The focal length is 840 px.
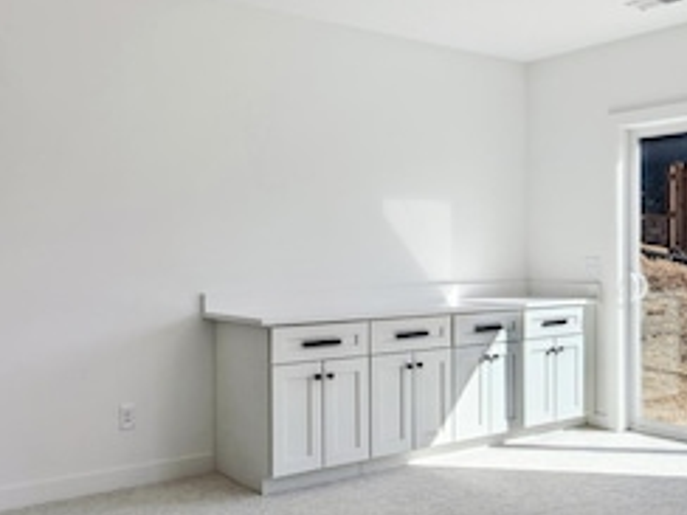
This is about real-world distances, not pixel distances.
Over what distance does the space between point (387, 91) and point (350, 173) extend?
60 centimetres

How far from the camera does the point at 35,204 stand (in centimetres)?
396

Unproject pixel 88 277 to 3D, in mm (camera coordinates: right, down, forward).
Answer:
(-1230, 96, 4117)

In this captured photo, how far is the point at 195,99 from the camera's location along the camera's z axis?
446 cm

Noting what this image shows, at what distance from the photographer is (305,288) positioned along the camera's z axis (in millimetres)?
4853

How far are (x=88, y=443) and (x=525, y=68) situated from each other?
151 inches

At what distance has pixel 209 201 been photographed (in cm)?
451

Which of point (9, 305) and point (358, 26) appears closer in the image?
point (9, 305)

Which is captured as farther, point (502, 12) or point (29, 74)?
point (502, 12)

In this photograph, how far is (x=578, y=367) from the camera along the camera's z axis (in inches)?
214

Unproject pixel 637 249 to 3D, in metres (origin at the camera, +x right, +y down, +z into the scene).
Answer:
(1.90, -0.05, 5.39)

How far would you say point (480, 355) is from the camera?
493 cm

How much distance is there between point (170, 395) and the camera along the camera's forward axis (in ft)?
14.3

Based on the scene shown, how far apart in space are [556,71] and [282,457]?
10.8ft

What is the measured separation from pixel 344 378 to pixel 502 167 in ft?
7.37

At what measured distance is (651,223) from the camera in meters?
5.32

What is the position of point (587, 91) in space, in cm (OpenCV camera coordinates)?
(162, -110, 554)

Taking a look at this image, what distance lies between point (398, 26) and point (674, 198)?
2004 mm

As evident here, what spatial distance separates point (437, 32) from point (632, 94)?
1287 millimetres

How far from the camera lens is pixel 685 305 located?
5.14 m
